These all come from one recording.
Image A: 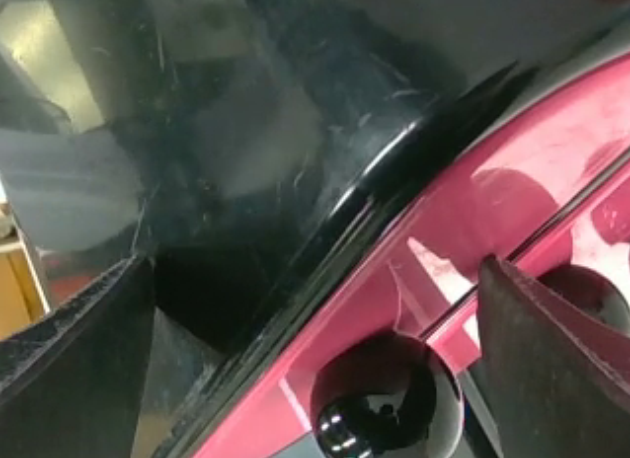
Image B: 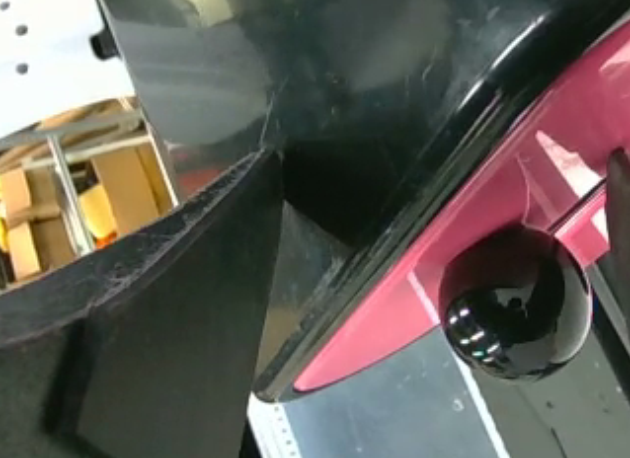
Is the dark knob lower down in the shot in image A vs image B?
Yes.
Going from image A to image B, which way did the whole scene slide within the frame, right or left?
Right.
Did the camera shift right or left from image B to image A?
Right.
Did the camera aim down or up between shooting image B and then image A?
Up.
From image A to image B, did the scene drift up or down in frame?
Up.
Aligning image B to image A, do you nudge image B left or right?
Left.
